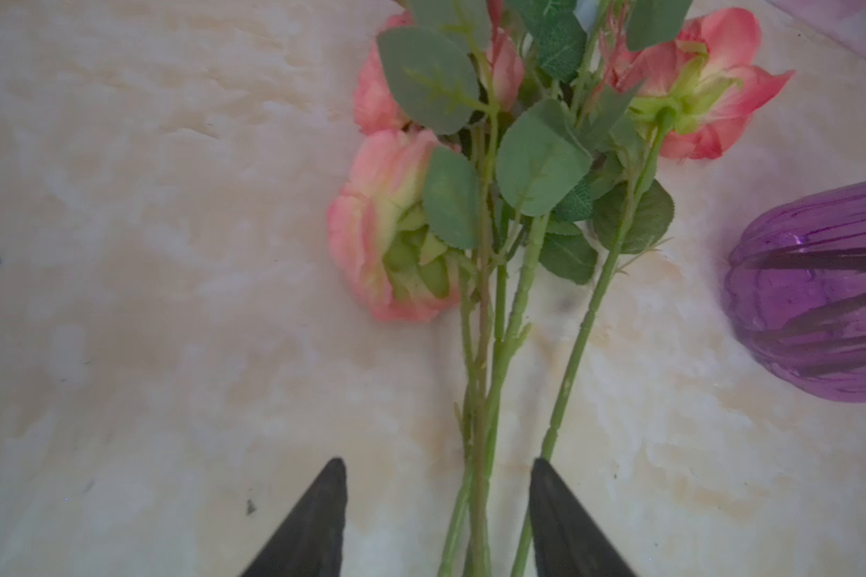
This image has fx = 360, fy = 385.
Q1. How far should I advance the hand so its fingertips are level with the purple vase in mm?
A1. 76

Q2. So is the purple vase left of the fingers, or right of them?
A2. right

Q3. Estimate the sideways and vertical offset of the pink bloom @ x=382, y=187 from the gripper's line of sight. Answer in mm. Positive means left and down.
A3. [18, -54]

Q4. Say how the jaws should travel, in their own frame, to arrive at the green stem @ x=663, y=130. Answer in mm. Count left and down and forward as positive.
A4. [-134, -65, 155]

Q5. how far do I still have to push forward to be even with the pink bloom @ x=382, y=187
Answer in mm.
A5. 75

